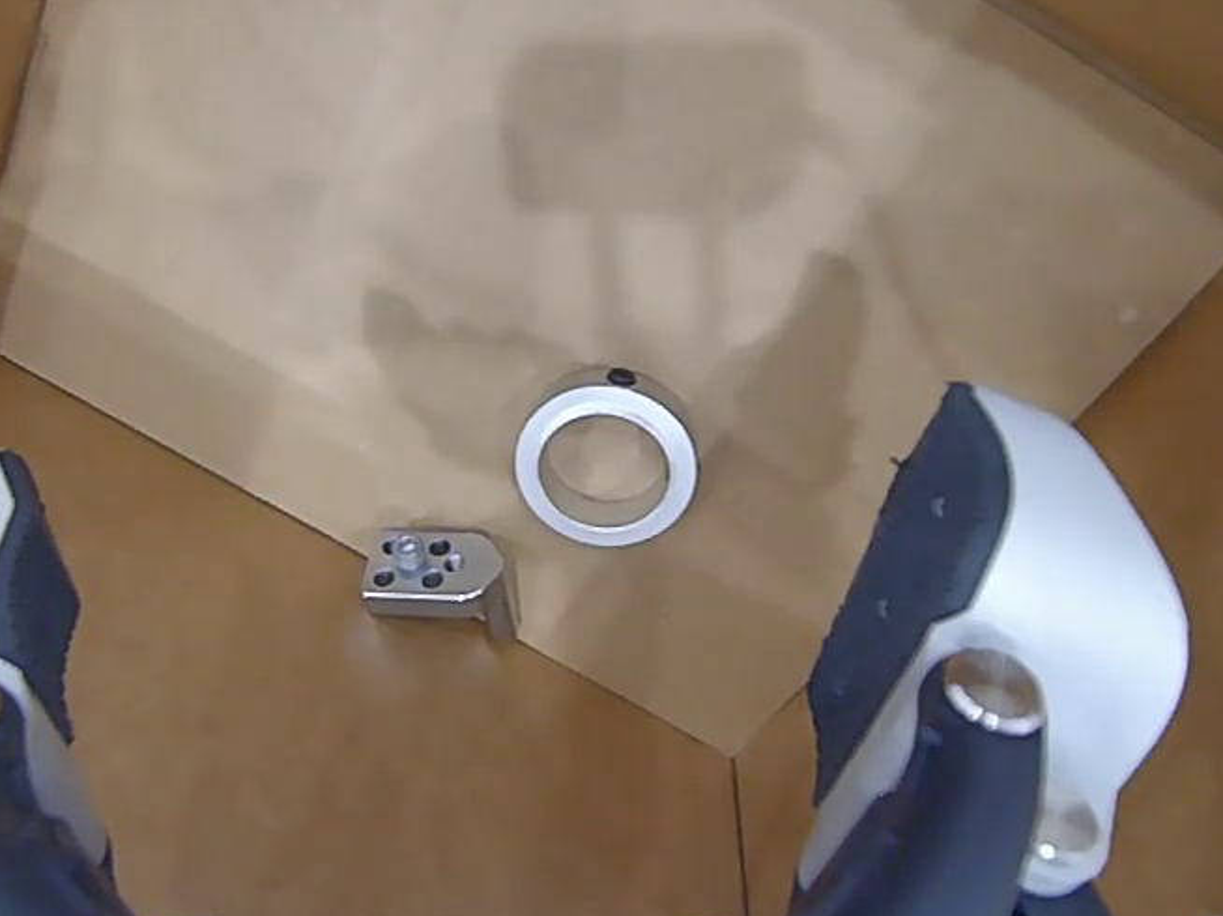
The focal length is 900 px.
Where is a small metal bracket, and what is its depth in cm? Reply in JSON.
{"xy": [419, 571], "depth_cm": 26.8}
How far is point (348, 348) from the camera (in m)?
0.260
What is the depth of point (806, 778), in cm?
25.3
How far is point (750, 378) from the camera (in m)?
0.240
